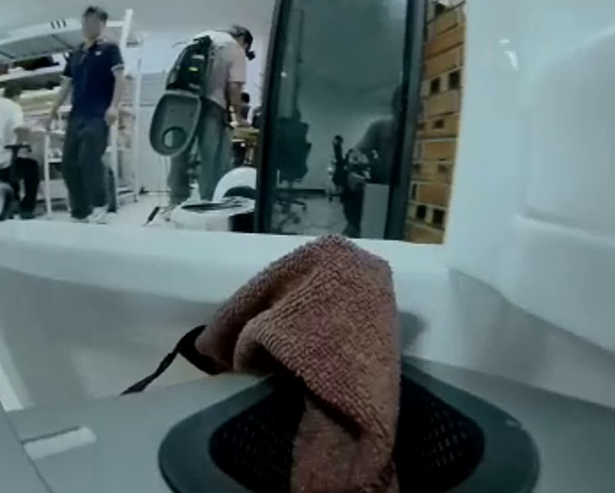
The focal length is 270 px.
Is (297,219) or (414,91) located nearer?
(414,91)

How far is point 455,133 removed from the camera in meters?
0.55

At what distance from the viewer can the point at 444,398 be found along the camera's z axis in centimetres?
6.6

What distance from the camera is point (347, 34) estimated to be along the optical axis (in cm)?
51.4

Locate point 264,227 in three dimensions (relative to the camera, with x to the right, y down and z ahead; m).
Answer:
(-0.113, -0.050, 0.695)

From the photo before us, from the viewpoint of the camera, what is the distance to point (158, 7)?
243.7 cm

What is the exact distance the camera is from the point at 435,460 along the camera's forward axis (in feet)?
0.22

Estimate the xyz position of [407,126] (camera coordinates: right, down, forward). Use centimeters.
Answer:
(19.8, -24.4, 48.1)

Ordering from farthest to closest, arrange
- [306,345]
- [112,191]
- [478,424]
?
[112,191] > [306,345] > [478,424]

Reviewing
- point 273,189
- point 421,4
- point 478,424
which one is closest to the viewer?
point 478,424

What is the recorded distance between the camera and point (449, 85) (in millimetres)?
541

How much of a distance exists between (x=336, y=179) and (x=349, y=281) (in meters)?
0.56

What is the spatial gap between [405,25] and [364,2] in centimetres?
12.2

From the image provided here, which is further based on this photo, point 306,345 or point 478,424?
point 306,345

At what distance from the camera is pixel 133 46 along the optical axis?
237.6 centimetres

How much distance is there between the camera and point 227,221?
2.456 feet

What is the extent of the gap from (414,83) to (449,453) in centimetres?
58.0

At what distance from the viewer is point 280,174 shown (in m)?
0.66

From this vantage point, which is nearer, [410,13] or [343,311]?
[343,311]

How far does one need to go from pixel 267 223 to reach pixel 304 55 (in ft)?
1.43

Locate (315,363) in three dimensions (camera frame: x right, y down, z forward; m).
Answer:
(0.002, 0.035, 0.077)

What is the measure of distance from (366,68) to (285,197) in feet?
1.21

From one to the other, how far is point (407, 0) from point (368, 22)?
105 mm
